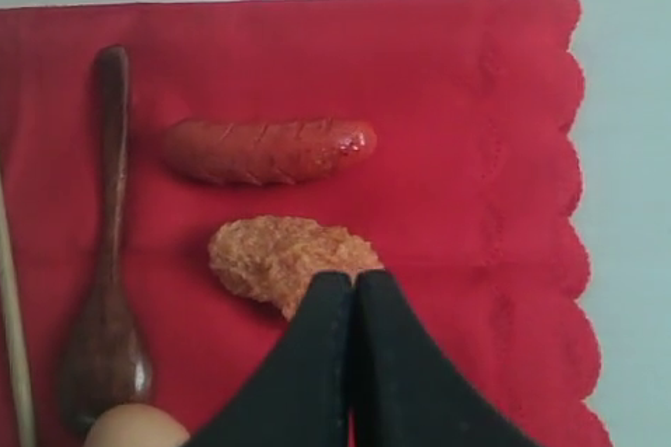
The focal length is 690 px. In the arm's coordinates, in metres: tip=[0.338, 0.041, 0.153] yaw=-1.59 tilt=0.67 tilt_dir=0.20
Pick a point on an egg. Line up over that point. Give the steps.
Egg: pixel (132, 437)
Where the gripper would land: (413, 336)
Offset right in the picture ≈ -0.100 m
Offset up in the picture ≈ -0.036 m
Picture right, in the arm's axes = (cos(yaw), sin(yaw)) = (cos(-1.59), sin(-1.59)) = (-0.019, -1.000)
Picture up, in the arm's axes = (-sin(yaw), cos(yaw)) = (1.000, -0.019)
Move = offset right * picture right + offset up * picture up = -0.100 * (-0.019, -1.000) + (-0.036) * (1.000, -0.019) = (-0.034, 0.101) m
Target = tip + move = (0.338, 0.041) + (-0.034, 0.101) = (0.304, 0.142) m
Length of the move = sqrt((-0.034)^2 + 0.101^2) = 0.107 m
Already lined up (within 0.02 m)? 0.107 >= 0.02, so no
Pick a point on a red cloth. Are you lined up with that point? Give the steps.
Red cloth: pixel (465, 83)
Where the gripper would land: (413, 336)
Offset right in the picture ≈ 0.025 m
Offset up in the picture ≈ 0.109 m
Picture right, in the arm's axes = (cos(yaw), sin(yaw)) = (cos(-1.59), sin(-1.59)) = (-0.019, -1.000)
Picture up, in the arm's axes = (-sin(yaw), cos(yaw)) = (1.000, -0.019)
Move = offset right * picture right + offset up * picture up = 0.025 * (-0.019, -1.000) + 0.109 * (1.000, -0.019) = (0.109, -0.027) m
Target = tip + move = (0.338, 0.041) + (0.109, -0.027) = (0.447, 0.014) m
Length of the move = sqrt(0.109^2 + (-0.027)^2) = 0.112 m
Lined up (within 0.02 m)? 0.112 >= 0.02, so no
